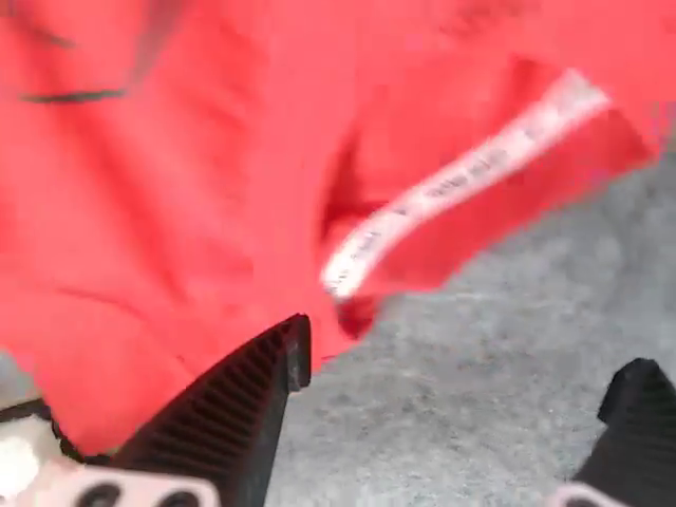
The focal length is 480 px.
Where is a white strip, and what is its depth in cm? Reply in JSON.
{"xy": [465, 185], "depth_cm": 15.1}
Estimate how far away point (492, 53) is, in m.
0.13
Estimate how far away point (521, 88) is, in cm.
13.5
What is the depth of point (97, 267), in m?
0.19
